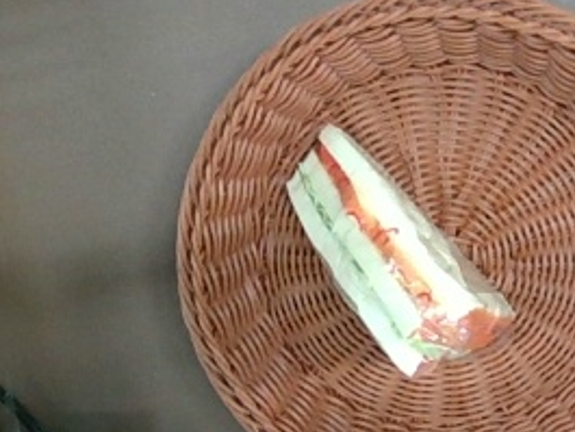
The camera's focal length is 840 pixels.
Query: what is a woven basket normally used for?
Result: holding or carrying things
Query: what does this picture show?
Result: a wrapped sandwich with white bread and red and green filling lies in a round brown wicker basket on a grey-brown surface.
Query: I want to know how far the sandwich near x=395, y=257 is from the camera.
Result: about 0.409 meters
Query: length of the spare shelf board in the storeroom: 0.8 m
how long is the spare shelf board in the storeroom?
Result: 0.8 m
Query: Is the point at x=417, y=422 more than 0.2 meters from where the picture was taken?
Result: yes
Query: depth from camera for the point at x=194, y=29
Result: about 0.517 meters
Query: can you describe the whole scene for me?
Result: a round, reddish-brown woven basket sits on a plain grey-brown surface, with its right side cut off by the frame. inside it is a single sandwich in clear wrapping, lying at a slant with its layers showing. a small dark shape pokes in at the bottom left corner.
